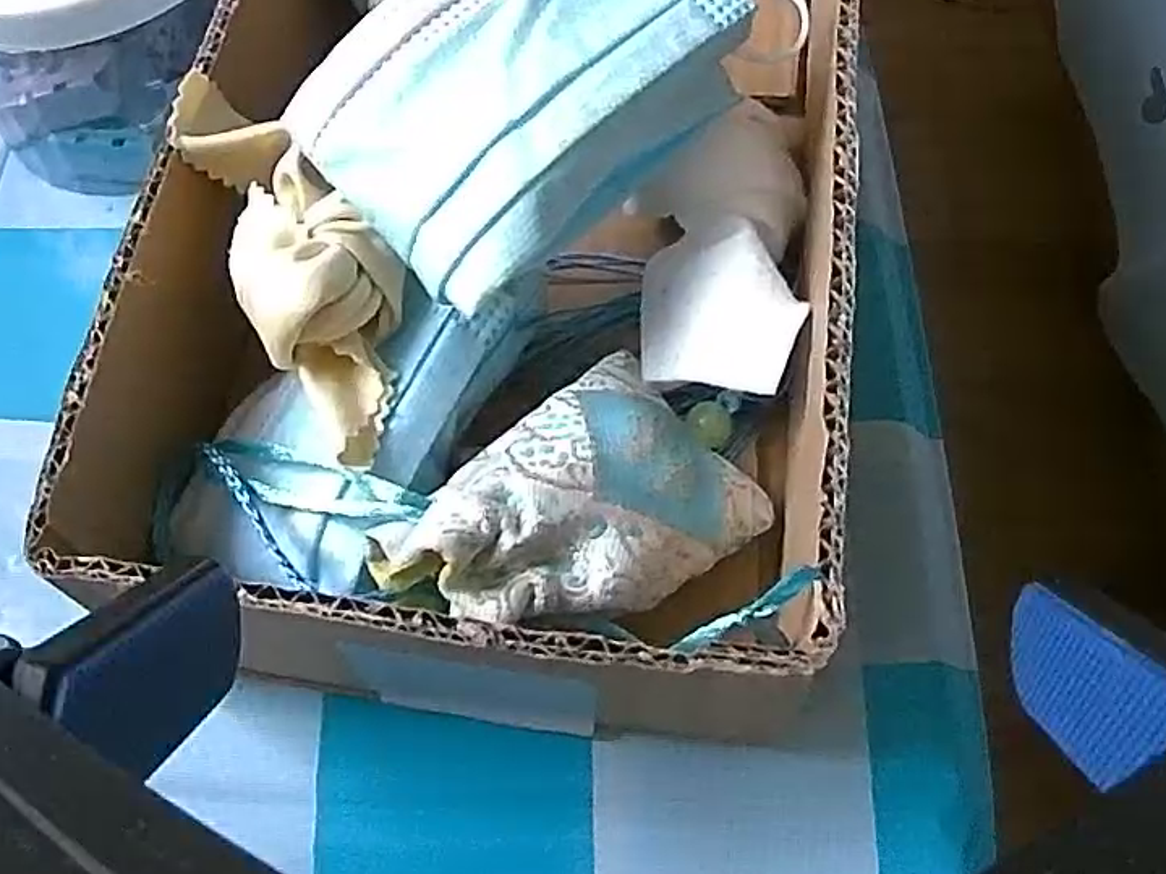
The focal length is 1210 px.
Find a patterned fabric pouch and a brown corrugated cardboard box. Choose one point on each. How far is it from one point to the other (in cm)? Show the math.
Patterned fabric pouch: at (577, 517), depth ≈ 21.1 cm
Brown corrugated cardboard box: at (844, 193), depth ≈ 22.0 cm
Gap across the image ≈ 7.6 cm
Depth gap = 22.0 − 21.1 = 0.9 cm
Straight-line distance = √(gap across the image² + depth gap²) = √(7.6² + 0.9²) = 7.7 cm
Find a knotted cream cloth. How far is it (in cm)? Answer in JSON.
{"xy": [318, 274], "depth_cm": 21.6}
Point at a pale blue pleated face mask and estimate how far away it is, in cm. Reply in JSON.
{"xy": [512, 96], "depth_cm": 21.8}
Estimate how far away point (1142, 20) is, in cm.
79.4
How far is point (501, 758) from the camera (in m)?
0.232
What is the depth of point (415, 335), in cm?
23.1
